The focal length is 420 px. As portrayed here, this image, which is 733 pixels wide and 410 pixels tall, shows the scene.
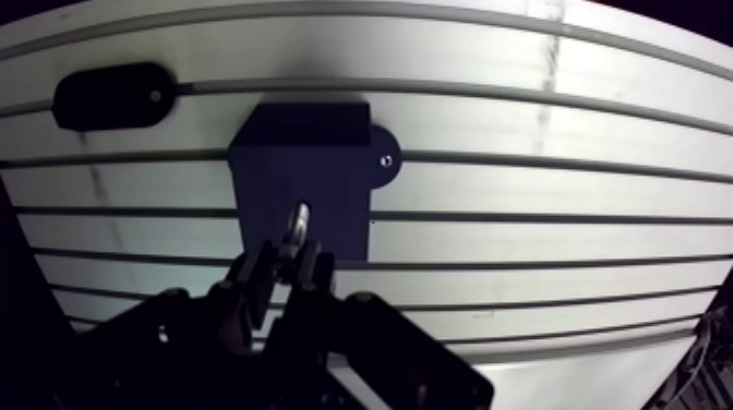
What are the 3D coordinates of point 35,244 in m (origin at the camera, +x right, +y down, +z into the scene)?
(-0.333, 0.029, 0.330)

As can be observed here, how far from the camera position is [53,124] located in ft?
0.862

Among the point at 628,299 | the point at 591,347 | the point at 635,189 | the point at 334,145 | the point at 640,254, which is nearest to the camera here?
the point at 334,145

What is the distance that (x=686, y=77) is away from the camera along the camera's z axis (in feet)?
0.800

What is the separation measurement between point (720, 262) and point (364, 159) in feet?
1.479

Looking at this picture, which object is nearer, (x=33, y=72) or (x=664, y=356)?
(x=33, y=72)

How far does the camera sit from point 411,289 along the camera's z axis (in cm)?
35.7

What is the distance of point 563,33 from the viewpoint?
0.784ft

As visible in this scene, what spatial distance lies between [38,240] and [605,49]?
0.522 meters

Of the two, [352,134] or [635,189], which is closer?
[352,134]

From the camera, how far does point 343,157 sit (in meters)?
0.210

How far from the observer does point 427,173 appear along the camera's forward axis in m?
0.295

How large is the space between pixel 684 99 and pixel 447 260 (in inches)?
9.66

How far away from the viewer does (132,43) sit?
235 millimetres

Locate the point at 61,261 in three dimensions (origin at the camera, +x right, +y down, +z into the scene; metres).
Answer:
(-0.304, 0.045, 0.342)

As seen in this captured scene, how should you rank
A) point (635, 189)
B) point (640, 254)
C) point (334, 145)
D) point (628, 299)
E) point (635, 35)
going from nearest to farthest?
point (334, 145) < point (635, 35) < point (635, 189) < point (640, 254) < point (628, 299)

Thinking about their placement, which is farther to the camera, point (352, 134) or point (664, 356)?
point (664, 356)

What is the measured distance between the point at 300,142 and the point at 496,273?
0.221 m

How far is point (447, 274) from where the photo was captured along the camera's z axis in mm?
349

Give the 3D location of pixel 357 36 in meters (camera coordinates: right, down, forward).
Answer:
(-0.003, -0.111, 0.240)

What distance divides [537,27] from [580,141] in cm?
9.2

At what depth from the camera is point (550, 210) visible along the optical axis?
313 mm

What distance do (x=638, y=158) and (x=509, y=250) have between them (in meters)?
0.136
